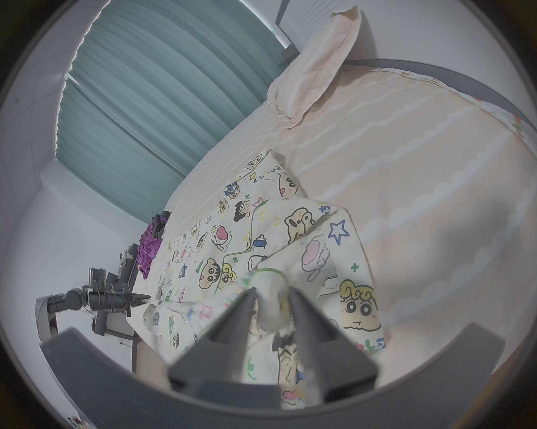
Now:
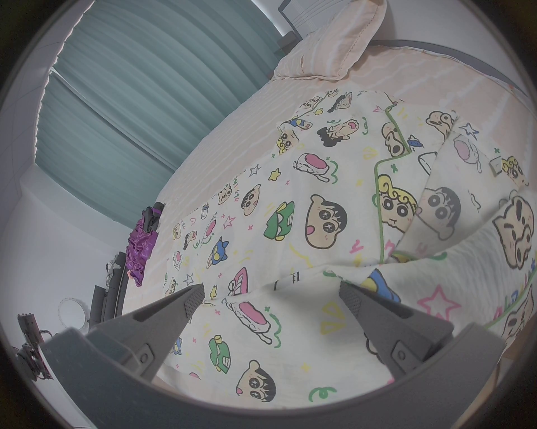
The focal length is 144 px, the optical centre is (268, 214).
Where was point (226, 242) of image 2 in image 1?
[186, 266]
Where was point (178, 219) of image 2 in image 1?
[173, 235]
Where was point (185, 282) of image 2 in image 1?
[168, 284]
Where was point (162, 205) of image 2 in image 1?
[168, 214]
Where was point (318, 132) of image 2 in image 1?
[236, 205]
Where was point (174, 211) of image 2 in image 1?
[173, 225]
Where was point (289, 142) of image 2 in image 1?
[224, 206]
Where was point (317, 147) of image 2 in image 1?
[229, 219]
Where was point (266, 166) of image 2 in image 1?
[212, 219]
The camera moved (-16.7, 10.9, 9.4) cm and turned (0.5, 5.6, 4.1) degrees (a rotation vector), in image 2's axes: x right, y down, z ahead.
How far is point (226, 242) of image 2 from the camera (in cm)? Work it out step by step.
Same point in image 1: (186, 266)
Lens distortion: too large to triangulate
Depth ≈ 21.2 cm
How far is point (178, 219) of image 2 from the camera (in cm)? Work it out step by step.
Same point in image 1: (173, 235)
Lens distortion: too large to triangulate
Depth ≈ 43.5 cm
